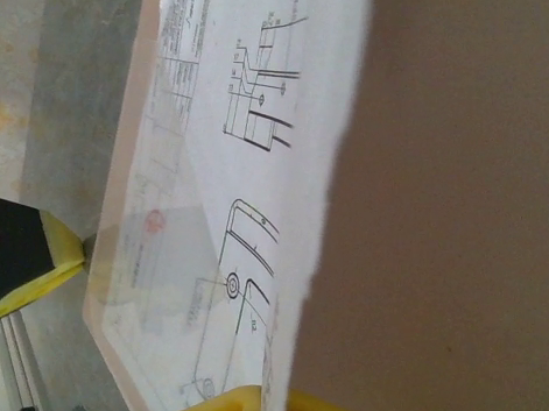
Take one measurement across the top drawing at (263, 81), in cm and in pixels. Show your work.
Actual size: about 4.2 cm
Edges: (255, 146), (273, 14)
Size in the image = sqrt((273 - 255)^2 + (146 - 14)^2) = 133 px
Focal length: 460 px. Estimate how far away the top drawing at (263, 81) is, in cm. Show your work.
Distance from the camera = focal length * actual size / size in the image = 460 * 4.2 / 133 = 14.5 cm
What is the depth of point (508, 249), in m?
0.082
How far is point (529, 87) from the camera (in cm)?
7.9
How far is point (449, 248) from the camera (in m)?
0.092
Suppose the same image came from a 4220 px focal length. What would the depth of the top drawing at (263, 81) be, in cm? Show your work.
Distance from the camera = focal length * actual size / size in the image = 4220 * 4.2 / 133 = 133.3 cm
